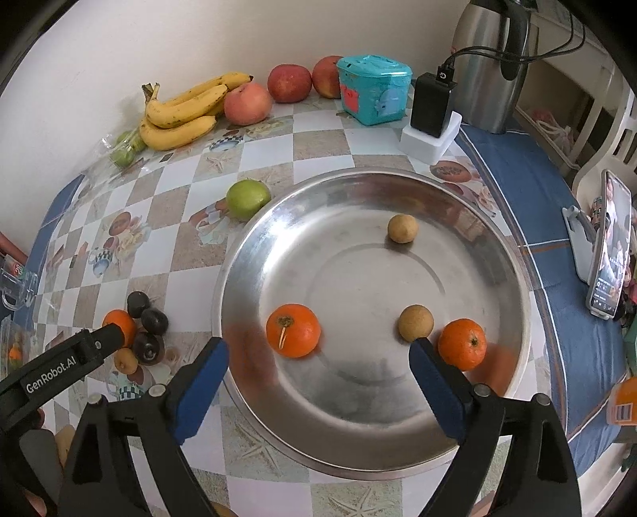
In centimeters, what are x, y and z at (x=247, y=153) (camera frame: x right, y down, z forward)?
(-8.7, -15.1, 27.2)

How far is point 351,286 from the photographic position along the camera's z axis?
0.188 m

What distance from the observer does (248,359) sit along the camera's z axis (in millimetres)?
157

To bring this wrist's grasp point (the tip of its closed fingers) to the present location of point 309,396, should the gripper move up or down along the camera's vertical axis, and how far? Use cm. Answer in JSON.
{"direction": "down", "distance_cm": 5.0}

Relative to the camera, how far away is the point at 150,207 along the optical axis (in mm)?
260

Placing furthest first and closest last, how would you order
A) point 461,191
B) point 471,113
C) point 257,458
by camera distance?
1. point 471,113
2. point 461,191
3. point 257,458

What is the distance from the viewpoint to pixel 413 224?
0.182 meters

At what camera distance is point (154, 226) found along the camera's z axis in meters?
0.244

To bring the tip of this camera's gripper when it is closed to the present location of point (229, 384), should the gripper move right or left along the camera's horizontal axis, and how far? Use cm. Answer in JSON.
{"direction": "left", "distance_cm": 5.6}

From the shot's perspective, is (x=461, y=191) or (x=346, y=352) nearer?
(x=346, y=352)

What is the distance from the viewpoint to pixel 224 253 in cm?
21.4

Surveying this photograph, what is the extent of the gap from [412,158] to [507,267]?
0.164m

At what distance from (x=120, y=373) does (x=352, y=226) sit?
0.274m

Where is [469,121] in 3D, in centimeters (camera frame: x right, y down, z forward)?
(23.8, -23.7, 27.1)

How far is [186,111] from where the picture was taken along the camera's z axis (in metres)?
0.272

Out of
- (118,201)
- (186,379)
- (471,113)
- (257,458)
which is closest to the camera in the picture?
(186,379)

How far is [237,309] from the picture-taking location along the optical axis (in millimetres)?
169

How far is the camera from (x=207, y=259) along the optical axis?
0.214 meters

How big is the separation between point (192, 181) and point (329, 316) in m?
0.241

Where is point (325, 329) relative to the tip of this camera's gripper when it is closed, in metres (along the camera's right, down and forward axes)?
(0.005, 0.005, 0.047)

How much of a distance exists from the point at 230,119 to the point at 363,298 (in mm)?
312

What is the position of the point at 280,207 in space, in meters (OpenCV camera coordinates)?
(-0.030, -0.053, 0.190)

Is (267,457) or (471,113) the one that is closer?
(267,457)

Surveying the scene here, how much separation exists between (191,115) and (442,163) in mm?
359

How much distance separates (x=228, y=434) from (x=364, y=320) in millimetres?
138

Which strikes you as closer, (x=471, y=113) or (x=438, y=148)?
(x=438, y=148)

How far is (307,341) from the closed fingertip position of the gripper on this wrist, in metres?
0.022
